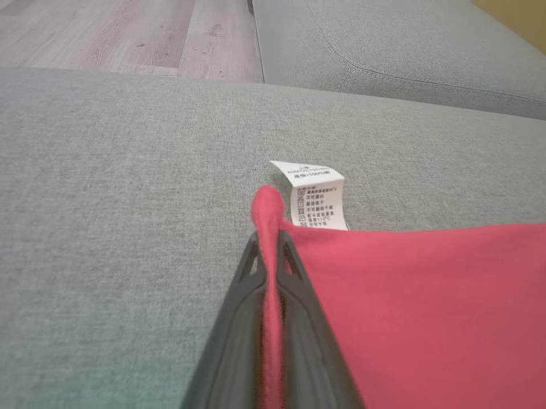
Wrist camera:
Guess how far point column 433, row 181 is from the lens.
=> Approximately 170mm.
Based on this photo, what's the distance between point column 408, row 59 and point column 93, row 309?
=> Approximately 474mm.
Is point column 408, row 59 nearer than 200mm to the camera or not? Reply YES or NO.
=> NO.
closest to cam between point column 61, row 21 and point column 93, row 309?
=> Point column 93, row 309.
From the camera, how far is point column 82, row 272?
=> Approximately 102mm.
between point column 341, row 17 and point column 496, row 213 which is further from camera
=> Point column 341, row 17.
